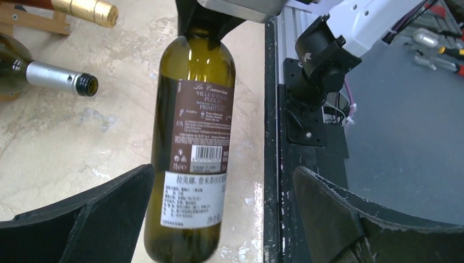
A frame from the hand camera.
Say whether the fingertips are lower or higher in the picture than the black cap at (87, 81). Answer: Lower.
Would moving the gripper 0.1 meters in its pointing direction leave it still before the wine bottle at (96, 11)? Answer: Yes.
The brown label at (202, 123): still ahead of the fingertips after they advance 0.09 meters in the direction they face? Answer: No.
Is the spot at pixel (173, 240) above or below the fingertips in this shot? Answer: Below.
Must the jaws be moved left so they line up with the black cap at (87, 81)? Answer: Yes.
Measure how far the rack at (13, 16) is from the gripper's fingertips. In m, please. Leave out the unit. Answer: 0.373
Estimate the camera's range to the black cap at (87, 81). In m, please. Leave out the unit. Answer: 0.282
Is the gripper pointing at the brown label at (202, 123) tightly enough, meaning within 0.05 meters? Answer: Yes.
